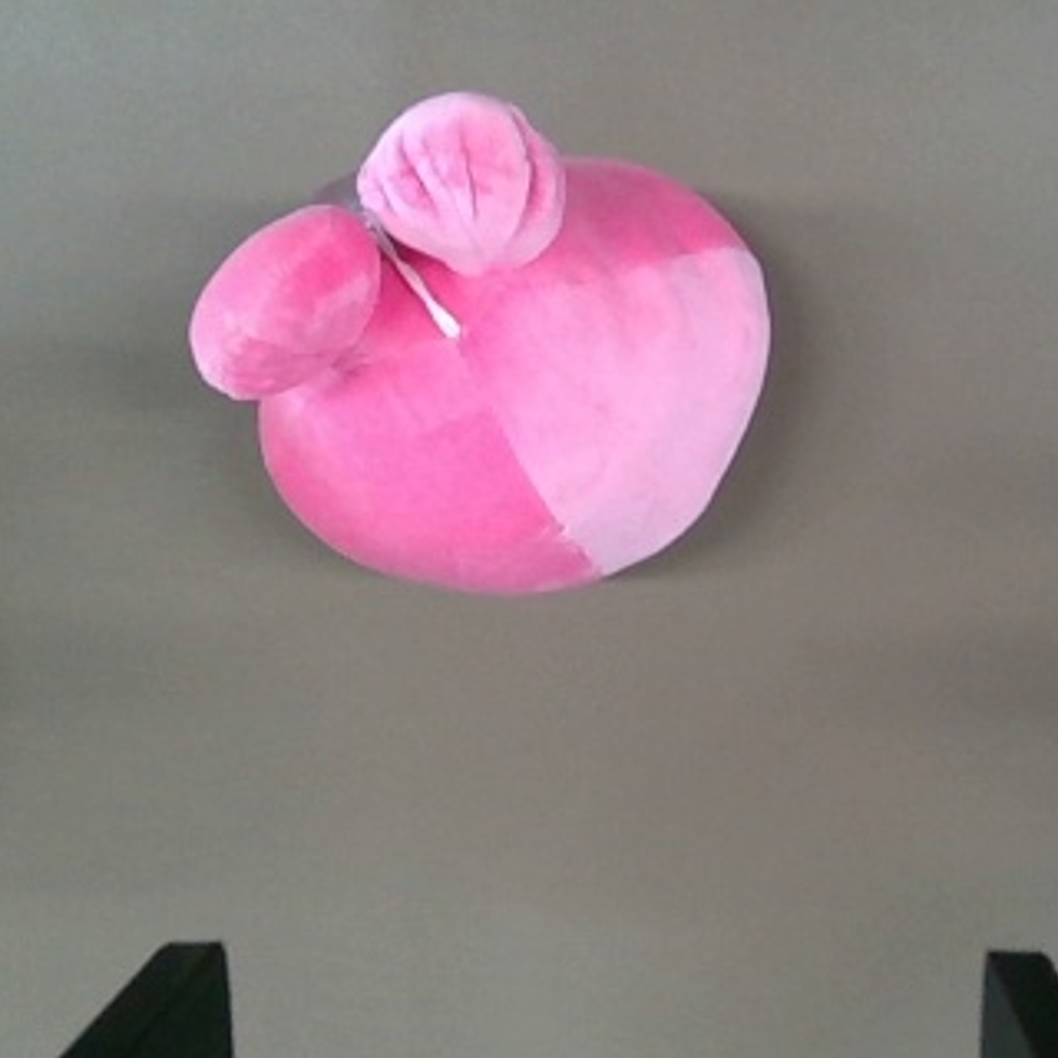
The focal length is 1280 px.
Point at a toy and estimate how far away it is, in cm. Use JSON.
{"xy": [494, 362], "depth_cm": 37.8}
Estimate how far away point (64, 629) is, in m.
0.559
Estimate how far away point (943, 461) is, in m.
0.546
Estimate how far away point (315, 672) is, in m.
0.567
